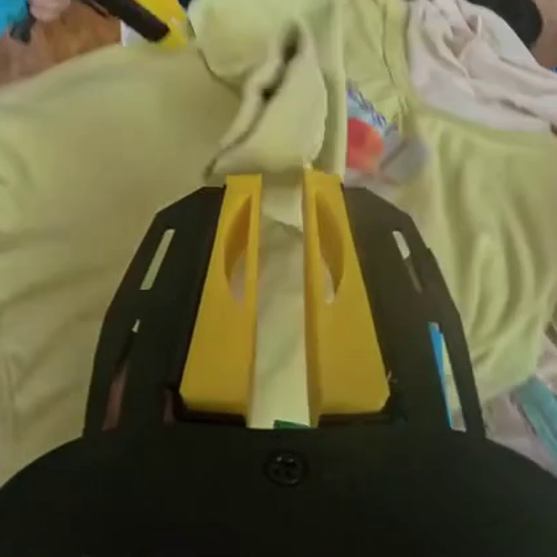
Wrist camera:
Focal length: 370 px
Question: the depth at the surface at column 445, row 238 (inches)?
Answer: Depth: 13.4 in.

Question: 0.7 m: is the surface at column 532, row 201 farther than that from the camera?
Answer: no

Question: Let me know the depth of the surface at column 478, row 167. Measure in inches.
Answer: Depth: 15.3 in.

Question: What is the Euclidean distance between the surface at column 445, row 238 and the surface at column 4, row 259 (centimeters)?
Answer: Roughly 39.3 cm in a straight line.

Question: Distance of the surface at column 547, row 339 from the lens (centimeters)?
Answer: The depth is 35.4 cm.

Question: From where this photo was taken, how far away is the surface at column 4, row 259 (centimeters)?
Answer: I'd estimate 25.5 cm.

